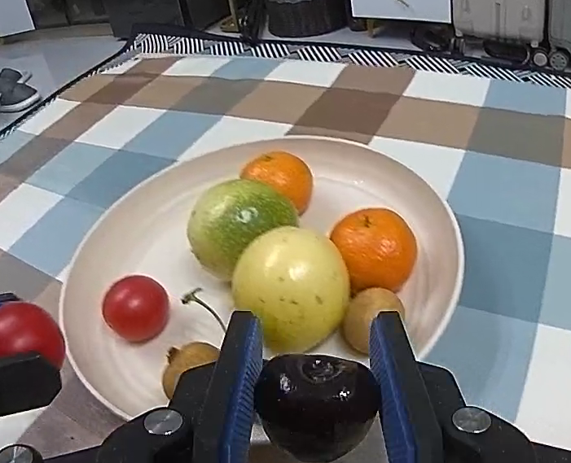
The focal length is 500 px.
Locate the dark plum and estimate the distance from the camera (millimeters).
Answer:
[316, 406], 100 millimeters

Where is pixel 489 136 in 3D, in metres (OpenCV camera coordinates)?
(0.141, -0.065, 0.322)

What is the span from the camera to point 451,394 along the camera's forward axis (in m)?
0.090

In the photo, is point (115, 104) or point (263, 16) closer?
point (115, 104)

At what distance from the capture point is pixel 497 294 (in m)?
0.223

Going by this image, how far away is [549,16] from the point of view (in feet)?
4.092

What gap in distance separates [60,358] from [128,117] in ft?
1.161

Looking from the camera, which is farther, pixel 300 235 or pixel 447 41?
pixel 447 41

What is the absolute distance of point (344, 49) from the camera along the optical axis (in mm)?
1640

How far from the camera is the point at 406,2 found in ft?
4.847

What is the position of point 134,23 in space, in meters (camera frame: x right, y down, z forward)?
(-0.709, -0.953, 2.099)

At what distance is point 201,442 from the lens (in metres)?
0.077

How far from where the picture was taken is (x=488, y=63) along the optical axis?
55.08 inches

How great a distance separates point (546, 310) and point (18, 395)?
0.707ft

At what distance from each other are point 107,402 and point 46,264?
154 millimetres

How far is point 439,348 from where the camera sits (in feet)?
0.685

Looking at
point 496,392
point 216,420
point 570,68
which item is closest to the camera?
point 216,420

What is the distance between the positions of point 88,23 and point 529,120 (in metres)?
2.673
